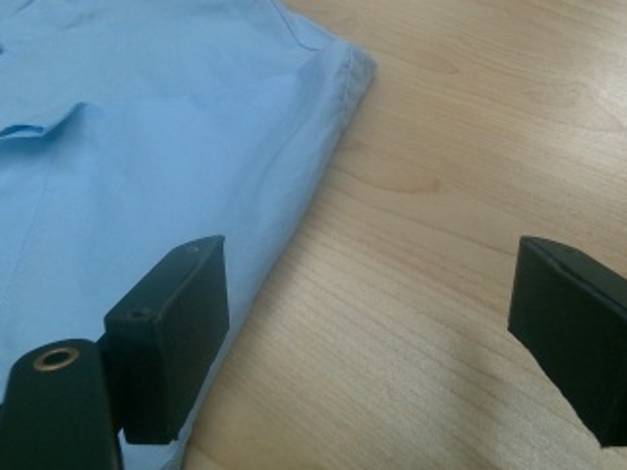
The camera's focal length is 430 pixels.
Now determine: the blue cloth at (x=116, y=147) or the point at (x=93, y=281), which is farther from the camera?
blue cloth at (x=116, y=147)
The point at (x=87, y=81) or the point at (x=42, y=187): which one is farther away from the camera?
point at (x=87, y=81)
Verify: the point at (x=410, y=249) has smaller depth from the camera than the point at (x=157, y=120).
Yes
Tell me the distance between the blue cloth at (x=116, y=147) and the point at (x=42, y=187). (in cm) Number only.
2.8
